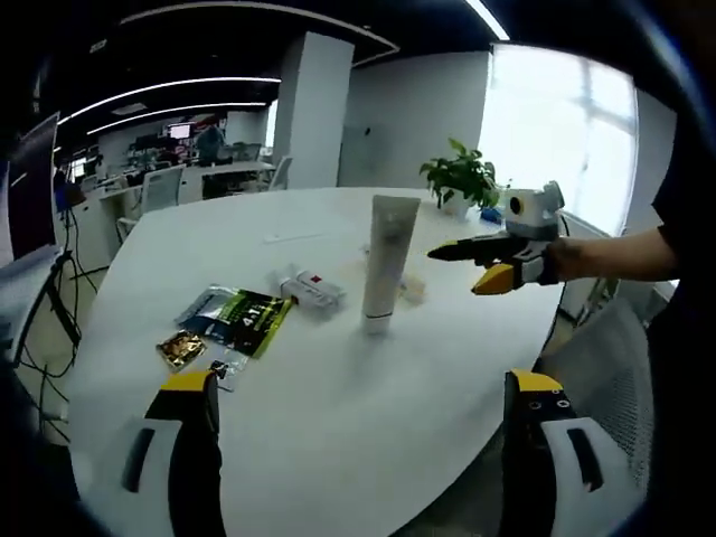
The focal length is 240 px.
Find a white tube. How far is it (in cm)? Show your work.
Location: (385, 264)
Endpoints: (367, 263), (404, 267)
Apparent size = √((404 - 367)² + (267 - 263)²) = 37 px
Actual size ≈ 4.5 cm
Distance = focal length × actual size / apparent size = 240 × 4.5 / 37 = 29.2 cm
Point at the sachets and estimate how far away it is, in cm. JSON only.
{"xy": [239, 318], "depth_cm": 30.4}
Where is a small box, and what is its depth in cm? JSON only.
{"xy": [313, 290], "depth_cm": 34.9}
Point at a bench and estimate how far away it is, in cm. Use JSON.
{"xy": [336, 448], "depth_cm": 17.5}
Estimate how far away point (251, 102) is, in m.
4.382
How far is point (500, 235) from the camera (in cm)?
27.9
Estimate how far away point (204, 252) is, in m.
0.461
